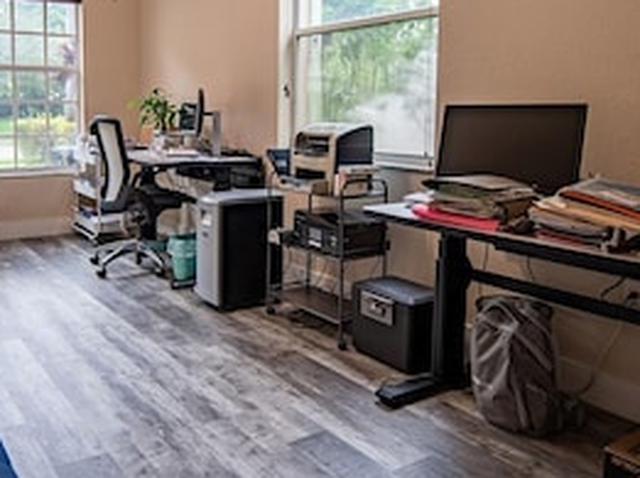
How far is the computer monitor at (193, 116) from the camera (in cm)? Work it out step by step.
Edge pixels: (198, 88), (196, 138)
True size ~ 36.5 cm
Size in the image = sqrt((198 - 196)**2 + (138 - 88)**2) = 50 px
Focal length ~ 640 px
Depth = focal length * true size / size in the image = 640 * 36.5 / 50 = 467.2 cm
